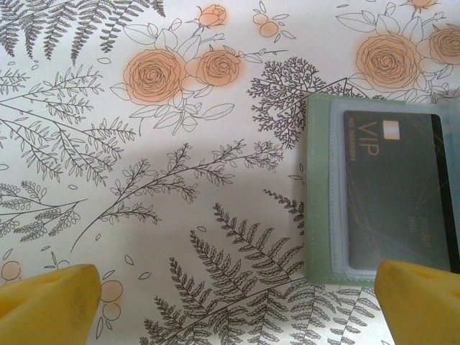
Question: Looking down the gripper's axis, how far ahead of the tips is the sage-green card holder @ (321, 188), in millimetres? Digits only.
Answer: 66

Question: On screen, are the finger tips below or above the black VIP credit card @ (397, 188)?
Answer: below

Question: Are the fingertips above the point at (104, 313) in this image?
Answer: yes

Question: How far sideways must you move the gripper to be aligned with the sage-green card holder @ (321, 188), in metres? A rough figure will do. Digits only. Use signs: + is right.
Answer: 0.05

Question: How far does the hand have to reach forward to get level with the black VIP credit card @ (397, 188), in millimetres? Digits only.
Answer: 59

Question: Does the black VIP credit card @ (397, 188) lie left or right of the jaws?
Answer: right

